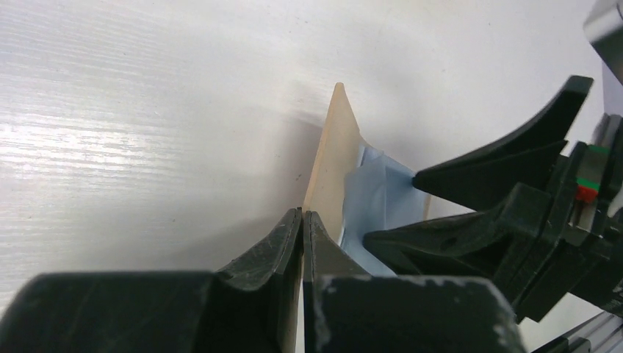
How far into the scene is the spot at x=325, y=32, counting from the camera? [inches] Round it. -> From the viewpoint of this photo, the spot at x=325, y=32 is 9 inches away.
Is the distance from the camera to the spot at x=95, y=23 smaller than the distance from the camera to the spot at x=362, y=23? Yes or no? -> Yes.
Straight-line distance, the spot at x=516, y=76 to the card holder at x=334, y=158? [inches] Round it. -> Measured in 3D, the distance from the spot at x=516, y=76 to the card holder at x=334, y=158 is 13 inches.
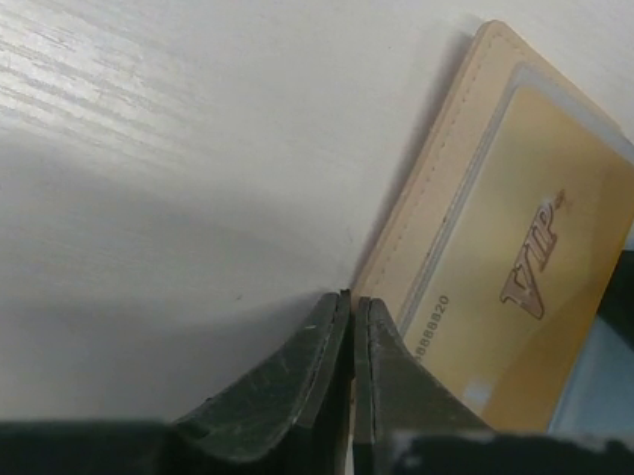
How far into the scene is the spot at x=289, y=80, counting from the camera? [inches] Round it. -> From the viewpoint of this photo, the spot at x=289, y=80 is 6 inches away.
Is the distance from the camera to the spot at x=70, y=235 smaller than the distance from the camera to the card holder at x=433, y=167? Yes or no? -> Yes.
Straight-line distance, the spot at x=595, y=345 to the spot at x=371, y=427? [inches] Round it. -> Measured in 3D, the distance from the spot at x=595, y=345 to the spot at x=371, y=427 is 5 inches.
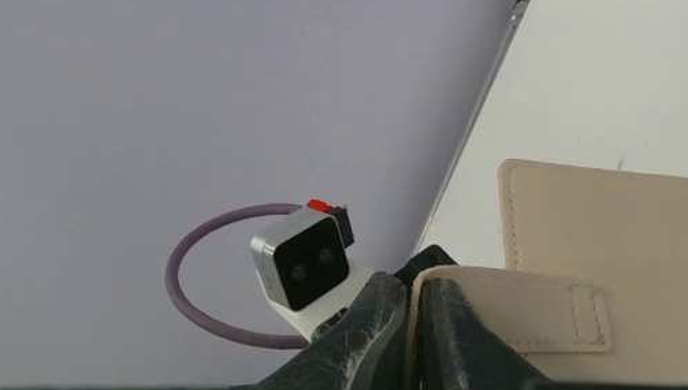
How far into the scene is the spot at x=449, y=363, counting from the camera? [inches] Round it. -> From the viewpoint of this photo, the spot at x=449, y=363 is 3 inches away.
Is the distance from the camera to the spot at x=532, y=114 smaller than the distance from the camera to the spot at x=464, y=93? Yes or no? -> Yes.
Straight-line distance, the spot at x=378, y=190 to the spot at x=203, y=0? [inches] Round it. -> Measured in 3D, the distance from the spot at x=378, y=190 to the spot at x=203, y=0 is 13 inches.
